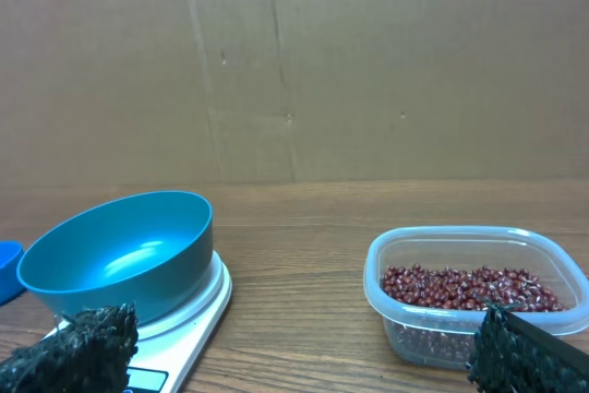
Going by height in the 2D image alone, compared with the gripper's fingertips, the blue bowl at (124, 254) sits higher.
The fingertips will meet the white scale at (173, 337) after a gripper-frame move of 4.8 in left, 6.8 in down and 6.2 in forward.
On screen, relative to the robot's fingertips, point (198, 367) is lower.
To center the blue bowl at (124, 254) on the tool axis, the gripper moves 8.2 in left and 6.1 in down.
